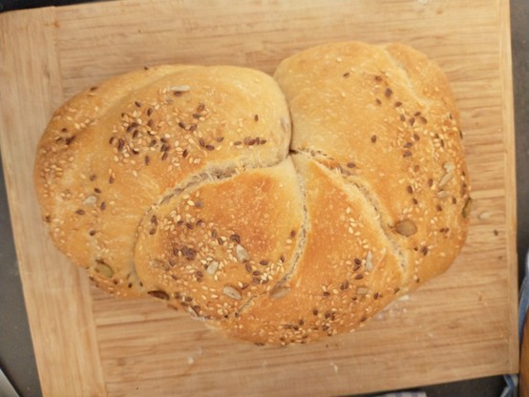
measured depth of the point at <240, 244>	51.5 cm
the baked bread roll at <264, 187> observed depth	51.0 cm
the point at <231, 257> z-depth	51.9 cm
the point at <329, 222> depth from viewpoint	51.5 cm
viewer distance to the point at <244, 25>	59.5 cm
